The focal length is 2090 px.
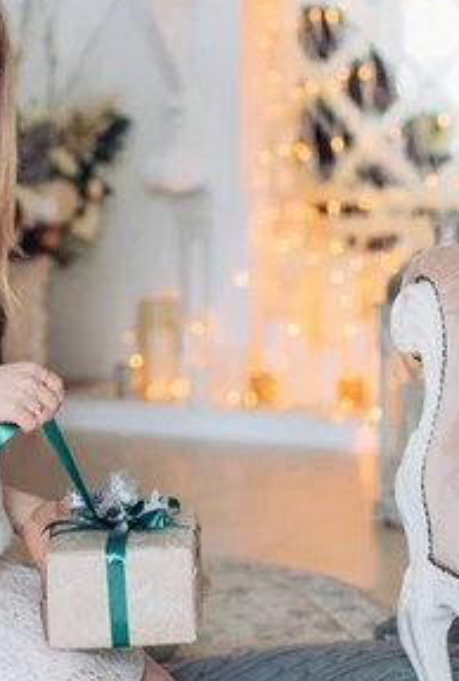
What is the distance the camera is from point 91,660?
7.69 ft

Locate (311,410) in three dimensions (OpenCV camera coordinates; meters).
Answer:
(0.20, 0.17, 5.21)

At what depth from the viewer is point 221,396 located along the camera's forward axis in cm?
532

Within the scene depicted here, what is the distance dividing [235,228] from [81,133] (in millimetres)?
457

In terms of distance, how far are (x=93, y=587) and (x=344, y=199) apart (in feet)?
10.5

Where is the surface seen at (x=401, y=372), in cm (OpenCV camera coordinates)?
(32, 6, 392)

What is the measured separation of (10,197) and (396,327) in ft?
1.64

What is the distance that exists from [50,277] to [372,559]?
1965 millimetres

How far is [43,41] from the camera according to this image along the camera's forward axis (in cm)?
546

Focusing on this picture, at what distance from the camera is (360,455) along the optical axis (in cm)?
493

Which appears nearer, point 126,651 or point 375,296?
point 126,651

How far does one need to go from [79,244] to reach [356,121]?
0.80m

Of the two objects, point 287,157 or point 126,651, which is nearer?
point 126,651

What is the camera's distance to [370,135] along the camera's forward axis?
5.31 meters

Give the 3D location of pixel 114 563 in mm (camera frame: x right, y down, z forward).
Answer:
(-122, 237, 2234)

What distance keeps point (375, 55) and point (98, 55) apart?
729mm

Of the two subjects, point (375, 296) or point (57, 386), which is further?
point (375, 296)

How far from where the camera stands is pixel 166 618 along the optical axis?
2.25 metres

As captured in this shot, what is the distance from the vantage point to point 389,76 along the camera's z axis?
5270mm

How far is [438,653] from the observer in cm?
250

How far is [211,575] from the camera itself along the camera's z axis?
3.58 m
